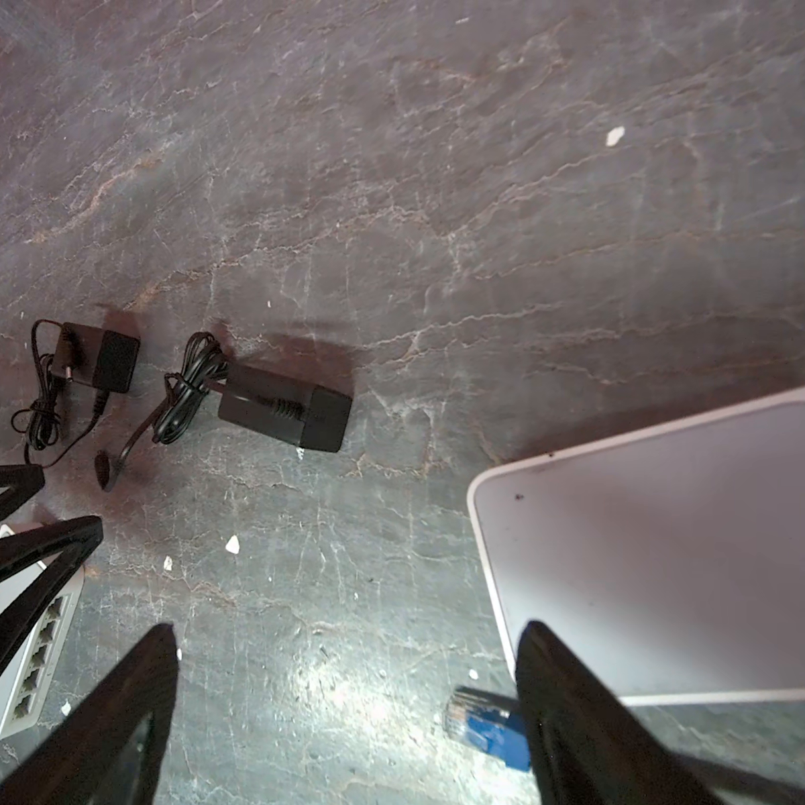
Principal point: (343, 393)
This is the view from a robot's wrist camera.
**Question:** Measured from the gripper fingertips, where does the blue network plug sit? Use cm and the camera axes x right, y down, z forward, and give x, y, z.
**Answer:** (5.3, 5.8, 6.6)

